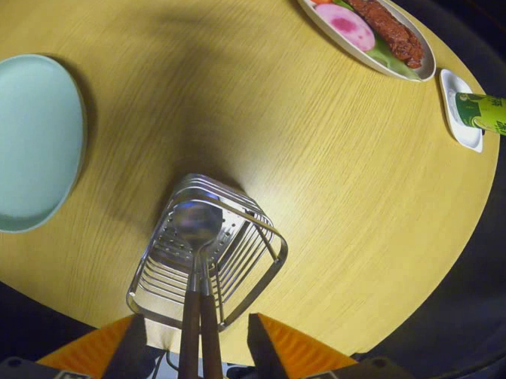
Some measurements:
What's the camera depth reading for the round wooden desk @ (258,132)? In millimetres, please. A rough figure will do. Format: JSON
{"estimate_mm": 217}
Please report the distance between the lens and the surface at (341,138). In millimetres, please. A rough figure will do. Format: JSON
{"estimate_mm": 231}
Distance of the surface at (126,194) from the lens? In millimetres, please. A rough figure will do. Format: JSON
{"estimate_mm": 205}
what is distance of the surface at (45,132) to the camera
In millimetres, please. A rough figure will do. Format: JSON
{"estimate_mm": 170}
Does the surface at (286,80) appear closer to the camera than the surface at (75,153) in this picture? Format: JSON
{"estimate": false}
From the camera's viewpoint, is the surface at (118,260) closer in than the surface at (67,136)? Format: JSON
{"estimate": false}
